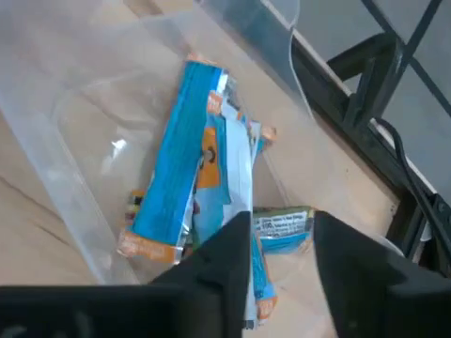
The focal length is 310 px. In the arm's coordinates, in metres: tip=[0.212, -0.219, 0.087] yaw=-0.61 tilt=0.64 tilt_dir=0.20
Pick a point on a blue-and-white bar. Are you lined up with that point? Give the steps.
Blue-and-white bar: at (233, 188)
Spot straight below the gripper: (196, 211)
Offset right in the image ≈ -0.001 m
Offset up in the image ≈ 0.013 m
Image right, in the arm's axes = (cos(yaw), sin(yaw)) = (cos(-0.61), sin(-0.61)) = (0.820, -0.573)
Image up, in the arm's axes = (-sin(yaw), cos(yaw)) = (0.573, 0.820)
Move = offset right * image right + offset up * image up = -0.001 * (0.820, -0.573) + 0.013 * (0.573, 0.820) = (0.007, 0.011) m
Goal = tip + move = (0.212, -0.219) + (0.007, 0.011) = (0.219, -0.208) m
Length of the move = sqrt(0.007^2 + 0.011^2) = 0.013 m
Lined up (within 0.02 m)? 0.013 < 0.02, so yes
